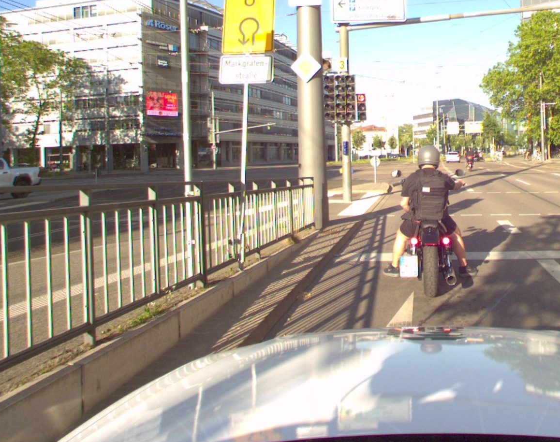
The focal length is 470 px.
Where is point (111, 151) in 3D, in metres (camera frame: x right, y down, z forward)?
(-22.71, -10.20, 75.77)

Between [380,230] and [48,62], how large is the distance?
62.1 metres

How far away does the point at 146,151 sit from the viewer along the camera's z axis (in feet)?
238

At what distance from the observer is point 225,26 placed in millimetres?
5623

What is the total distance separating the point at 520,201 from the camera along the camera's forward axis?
12.3 m

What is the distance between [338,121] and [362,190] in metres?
3.97

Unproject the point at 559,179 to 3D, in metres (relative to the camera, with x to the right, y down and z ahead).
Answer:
(13.01, -1.64, 19.64)

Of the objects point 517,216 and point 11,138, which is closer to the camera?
point 517,216

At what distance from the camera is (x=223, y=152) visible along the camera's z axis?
8323cm

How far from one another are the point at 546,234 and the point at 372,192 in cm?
934

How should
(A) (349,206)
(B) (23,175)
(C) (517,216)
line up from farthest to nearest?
(B) (23,175)
(A) (349,206)
(C) (517,216)

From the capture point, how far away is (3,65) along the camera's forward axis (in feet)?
187

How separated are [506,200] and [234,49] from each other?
10236 millimetres

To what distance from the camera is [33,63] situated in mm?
58448

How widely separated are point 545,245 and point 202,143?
7642 centimetres

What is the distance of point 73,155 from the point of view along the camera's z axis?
78526 millimetres

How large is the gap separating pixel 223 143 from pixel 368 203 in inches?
2814

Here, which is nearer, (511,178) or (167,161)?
(511,178)

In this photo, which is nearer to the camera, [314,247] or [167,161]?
[314,247]

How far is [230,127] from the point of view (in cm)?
8194

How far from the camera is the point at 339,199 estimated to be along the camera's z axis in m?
14.7

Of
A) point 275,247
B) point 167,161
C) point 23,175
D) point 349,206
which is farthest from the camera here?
point 167,161

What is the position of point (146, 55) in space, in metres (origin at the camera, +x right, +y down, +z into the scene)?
(-17.84, -22.88, 70.83)
